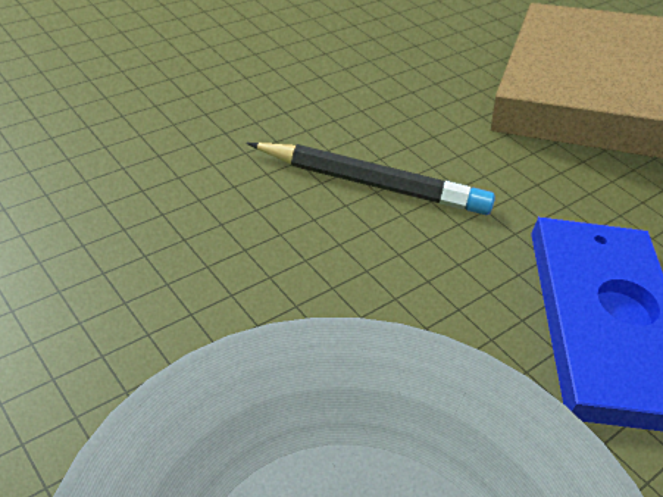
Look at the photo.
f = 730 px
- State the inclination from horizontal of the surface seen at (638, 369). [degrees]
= 0
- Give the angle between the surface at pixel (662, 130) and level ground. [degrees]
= 90
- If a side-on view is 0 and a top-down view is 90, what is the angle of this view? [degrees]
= 44
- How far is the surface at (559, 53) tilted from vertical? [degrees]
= 81
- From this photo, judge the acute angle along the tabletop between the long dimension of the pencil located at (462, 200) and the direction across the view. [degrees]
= 14
